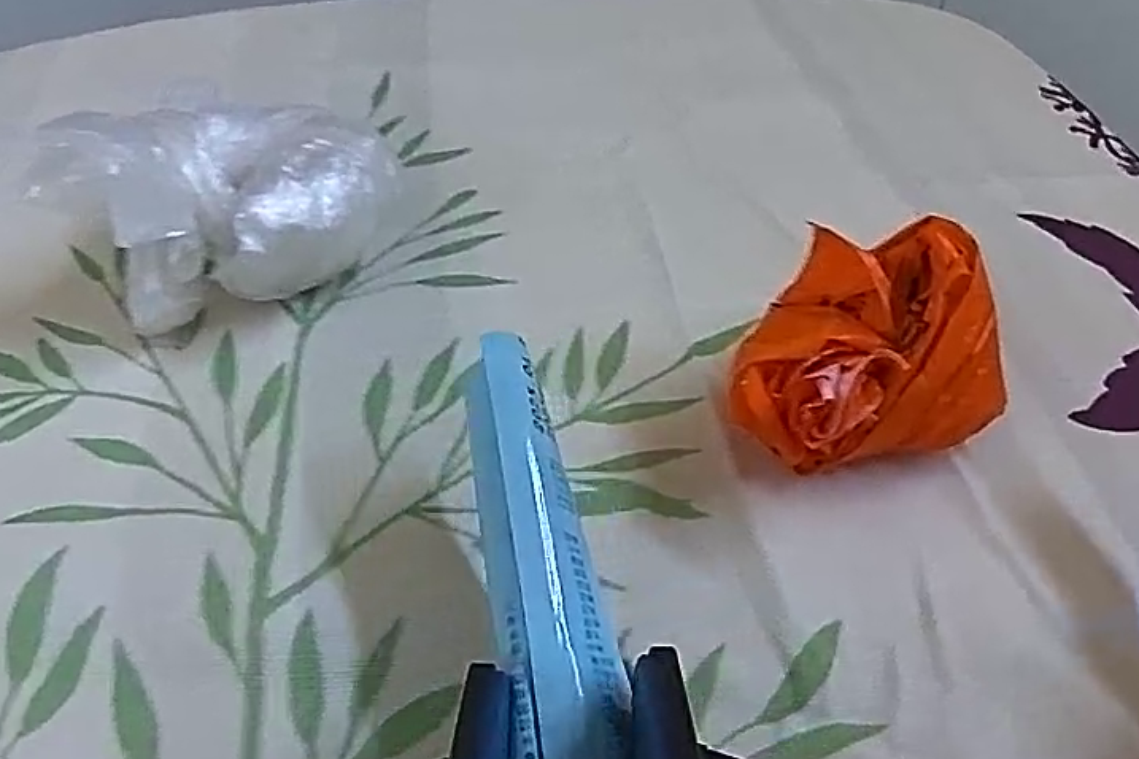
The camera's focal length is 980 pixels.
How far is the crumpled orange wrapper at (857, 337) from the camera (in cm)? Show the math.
Actual span: about 4.0 cm
Edge pixels: (845, 237), (873, 462)
Span in the image = sqrt((873 - 845)^2 + (462 - 237)^2) = 227 px
Distance from the camera = focal length * actual span / span in the image = 980 * 4.0 / 227 = 17.3 cm
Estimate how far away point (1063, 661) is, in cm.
14.9
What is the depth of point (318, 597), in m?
0.154
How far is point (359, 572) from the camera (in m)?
0.158
